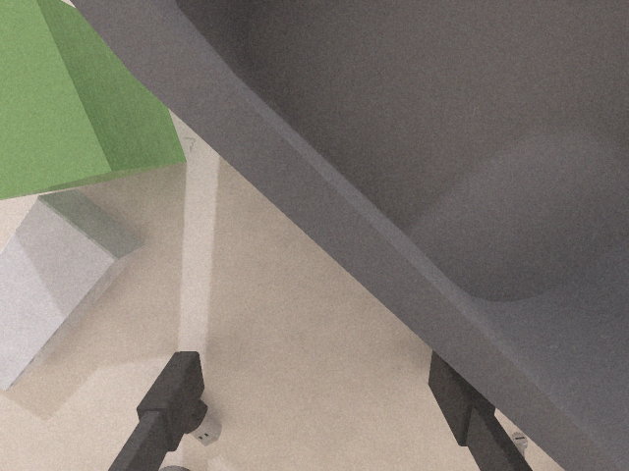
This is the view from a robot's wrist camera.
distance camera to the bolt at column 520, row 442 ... 13 cm
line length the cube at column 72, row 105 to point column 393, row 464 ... 19 cm
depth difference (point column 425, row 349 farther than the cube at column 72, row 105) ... 6 cm
